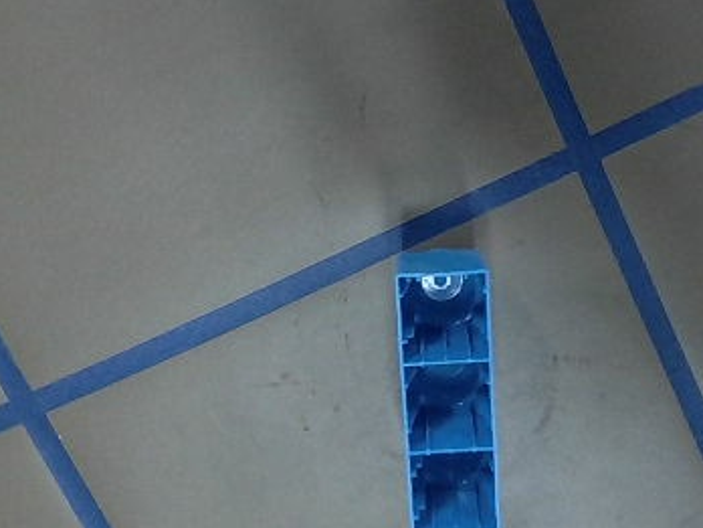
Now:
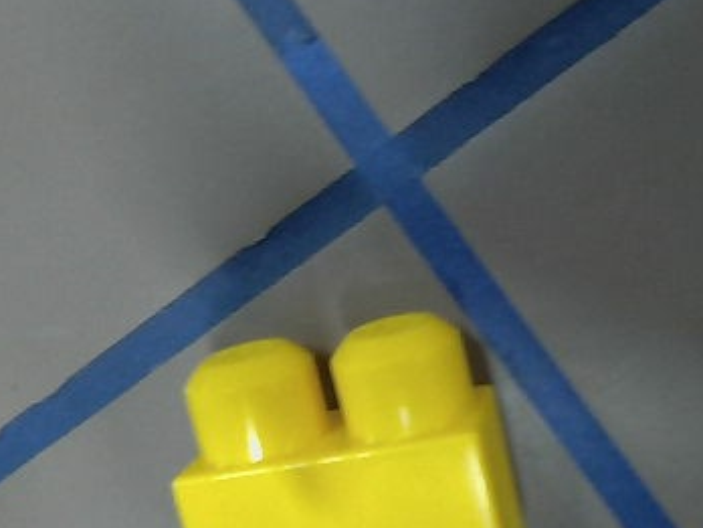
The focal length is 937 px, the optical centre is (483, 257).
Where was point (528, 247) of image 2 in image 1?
out of view
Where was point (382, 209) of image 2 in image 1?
out of view
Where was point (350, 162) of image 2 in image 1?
out of view
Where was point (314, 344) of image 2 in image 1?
out of view
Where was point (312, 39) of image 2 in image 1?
out of view
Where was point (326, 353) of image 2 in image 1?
out of view
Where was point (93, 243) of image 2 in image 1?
out of view
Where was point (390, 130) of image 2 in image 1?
out of view
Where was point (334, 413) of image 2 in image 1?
out of view
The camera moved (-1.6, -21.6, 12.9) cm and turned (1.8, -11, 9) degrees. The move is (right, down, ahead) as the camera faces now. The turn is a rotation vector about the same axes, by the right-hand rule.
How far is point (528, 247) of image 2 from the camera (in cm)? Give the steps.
Match in image 1: out of view, so can't triangulate
Depth by eye ≈ 20.0 cm
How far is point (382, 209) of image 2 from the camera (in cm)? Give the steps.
Match in image 1: out of view, so can't triangulate
Depth by eye ≈ 20.2 cm
